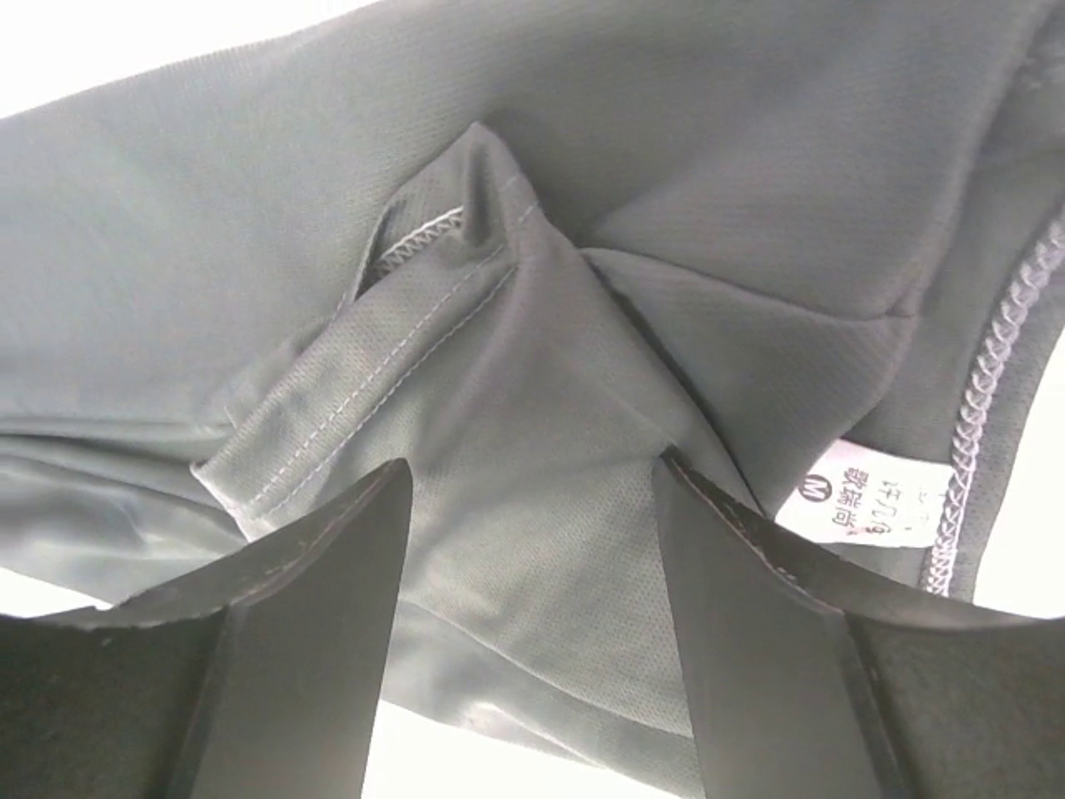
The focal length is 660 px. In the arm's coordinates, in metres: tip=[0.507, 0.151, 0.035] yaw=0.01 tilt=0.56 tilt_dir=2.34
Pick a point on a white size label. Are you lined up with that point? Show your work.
White size label: pixel (874, 501)
Going straight down, the gripper lands at: (555, 458)
Gap right in the image ≈ 0.069 m
Gap up in the image ≈ -0.004 m
Image right, in the arm's axes = (cos(yaw), sin(yaw)) = (cos(0.01), sin(0.01)) = (1.000, 0.010)
Image up, in the arm's axes = (-sin(yaw), cos(yaw)) = (-0.010, 1.000)
Move = gap right × image right + gap up × image up = 0.069 × (1.000, 0.010) + (-0.004) × (-0.010, 1.000) = (0.069, -0.003) m
New position = tip + move = (0.507, 0.151) + (0.069, -0.003) = (0.576, 0.148) m
Distance to move = √(0.069² + (-0.003)²) = 0.069 m
Lined up (within 0.02 m)? 0.069 ≥ 0.02, so no
